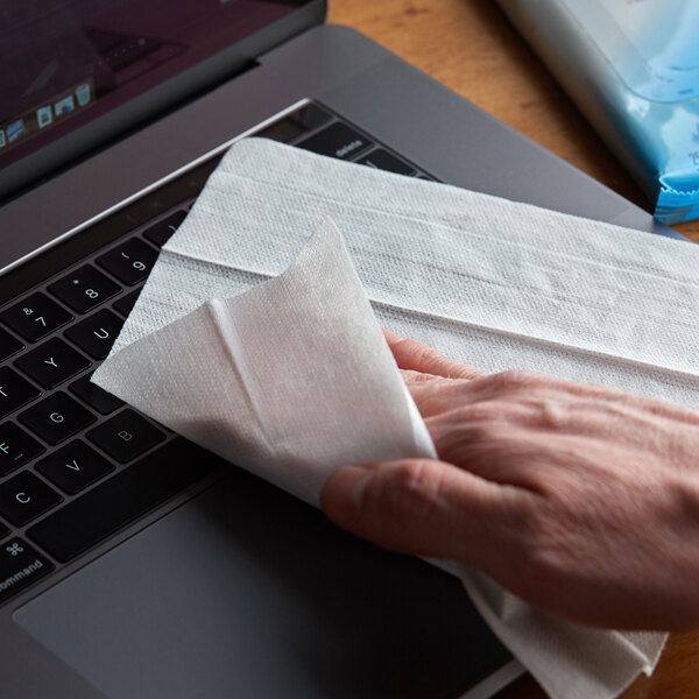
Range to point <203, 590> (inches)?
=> 13.3 inches, roughly.
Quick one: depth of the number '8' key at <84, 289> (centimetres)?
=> 38.9 centimetres or so.
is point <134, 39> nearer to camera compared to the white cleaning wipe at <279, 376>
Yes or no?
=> No
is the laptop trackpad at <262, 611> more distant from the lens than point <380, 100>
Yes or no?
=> No
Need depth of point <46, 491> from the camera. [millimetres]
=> 352 millimetres.
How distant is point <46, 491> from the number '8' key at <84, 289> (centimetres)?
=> roughly 6.1 centimetres
